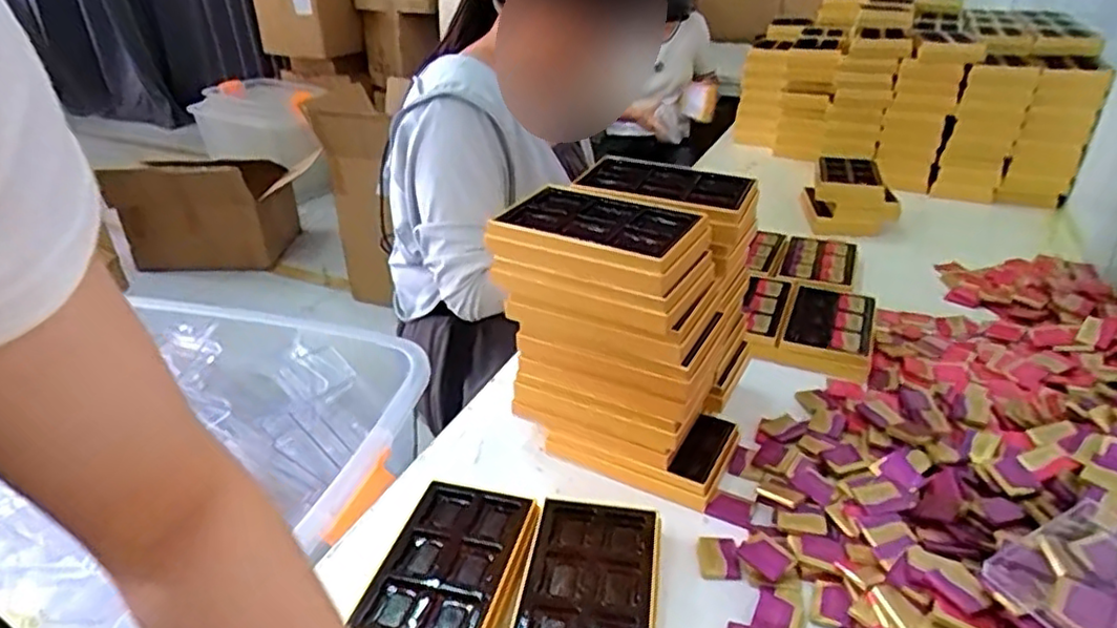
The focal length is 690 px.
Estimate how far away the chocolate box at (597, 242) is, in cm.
59.2
